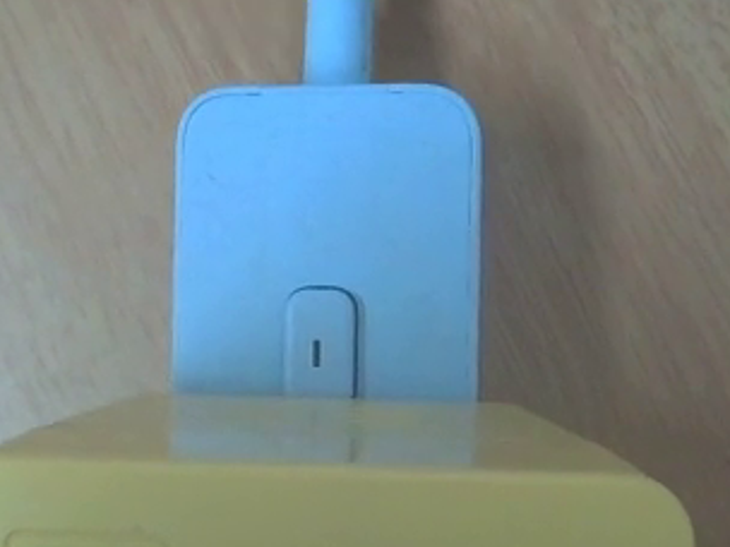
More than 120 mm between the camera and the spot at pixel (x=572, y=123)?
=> yes
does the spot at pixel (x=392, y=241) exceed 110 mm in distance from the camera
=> yes
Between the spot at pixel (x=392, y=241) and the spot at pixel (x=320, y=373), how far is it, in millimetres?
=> 21
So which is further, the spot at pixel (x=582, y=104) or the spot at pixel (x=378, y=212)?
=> spot at pixel (x=582, y=104)
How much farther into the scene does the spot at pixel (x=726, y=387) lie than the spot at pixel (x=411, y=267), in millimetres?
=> 22
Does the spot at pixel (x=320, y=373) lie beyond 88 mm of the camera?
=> yes
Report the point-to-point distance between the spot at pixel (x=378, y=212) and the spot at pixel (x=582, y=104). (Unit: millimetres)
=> 46
